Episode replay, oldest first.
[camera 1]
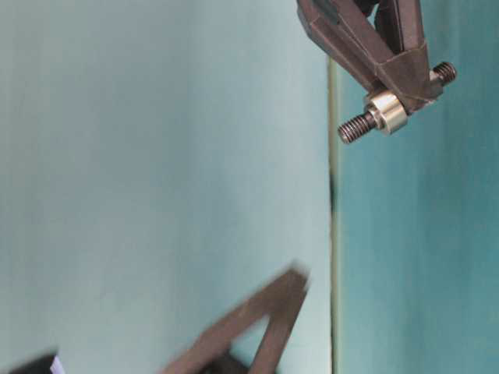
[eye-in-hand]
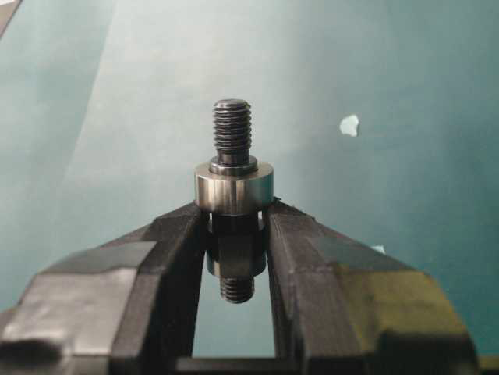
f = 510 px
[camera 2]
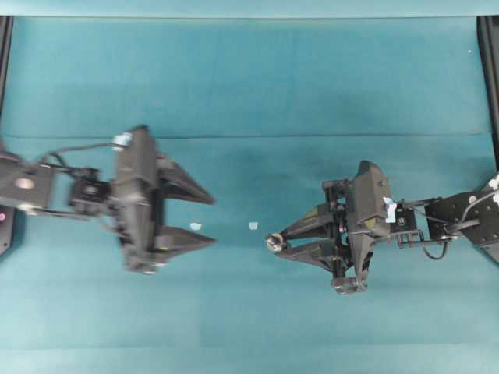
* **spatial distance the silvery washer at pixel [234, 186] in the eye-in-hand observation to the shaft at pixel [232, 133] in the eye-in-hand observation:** 0.6 inches
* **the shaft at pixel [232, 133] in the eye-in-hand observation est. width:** 0.4 inches
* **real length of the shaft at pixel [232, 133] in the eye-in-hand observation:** 0.8 inches
